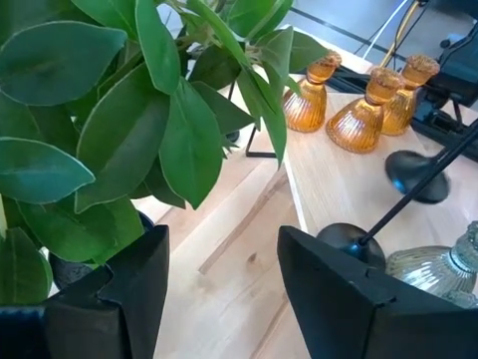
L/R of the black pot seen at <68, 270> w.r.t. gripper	left
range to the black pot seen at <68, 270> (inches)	13.6
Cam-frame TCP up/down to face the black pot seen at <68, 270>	down
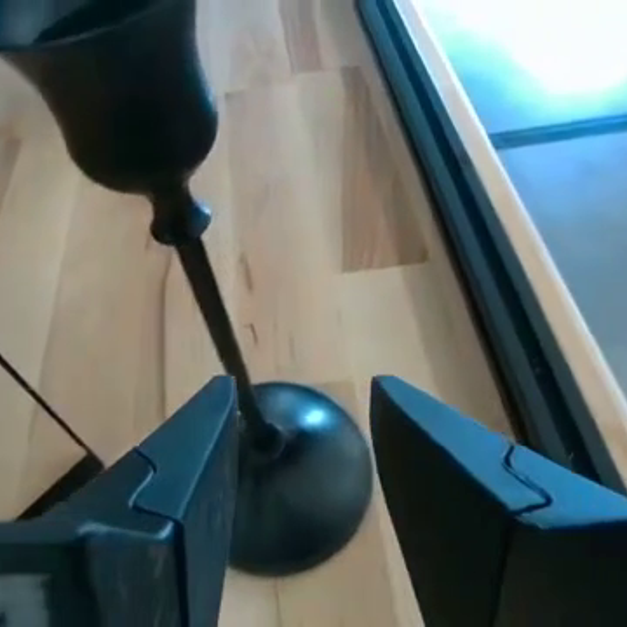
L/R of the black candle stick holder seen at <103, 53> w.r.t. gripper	left
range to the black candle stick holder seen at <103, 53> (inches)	2.6
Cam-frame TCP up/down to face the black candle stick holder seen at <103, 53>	up
